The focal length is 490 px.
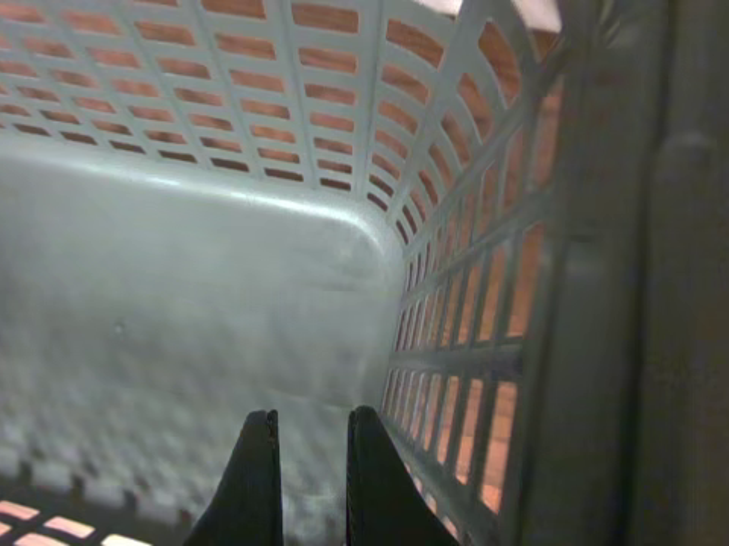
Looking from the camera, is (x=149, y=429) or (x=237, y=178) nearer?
(x=149, y=429)

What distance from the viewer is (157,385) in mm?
299

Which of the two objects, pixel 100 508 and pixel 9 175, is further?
pixel 9 175

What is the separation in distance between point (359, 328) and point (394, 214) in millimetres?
72

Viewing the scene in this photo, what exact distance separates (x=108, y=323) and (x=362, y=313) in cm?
16.5

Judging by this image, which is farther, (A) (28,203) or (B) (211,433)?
(A) (28,203)

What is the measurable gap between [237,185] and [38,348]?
0.168 metres

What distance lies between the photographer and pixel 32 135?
0.314 meters

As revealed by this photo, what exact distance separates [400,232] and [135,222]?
17.7 cm

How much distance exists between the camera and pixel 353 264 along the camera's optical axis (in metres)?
0.310

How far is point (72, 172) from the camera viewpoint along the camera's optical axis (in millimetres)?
326

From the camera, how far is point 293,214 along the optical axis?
12.50 inches

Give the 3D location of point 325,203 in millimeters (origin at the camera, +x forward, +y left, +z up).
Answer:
(317, 25, 45)

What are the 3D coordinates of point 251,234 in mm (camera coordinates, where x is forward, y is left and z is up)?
(316, 74, 25)

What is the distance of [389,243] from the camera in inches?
12.15

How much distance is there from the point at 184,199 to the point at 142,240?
40 mm

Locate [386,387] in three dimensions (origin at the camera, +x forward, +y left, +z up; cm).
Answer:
(29.0, -1.2, -6.7)

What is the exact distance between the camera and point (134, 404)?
29.6cm

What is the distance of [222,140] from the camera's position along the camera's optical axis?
0.920 feet

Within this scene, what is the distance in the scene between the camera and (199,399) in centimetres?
29.6

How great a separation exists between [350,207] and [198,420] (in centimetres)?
16.3
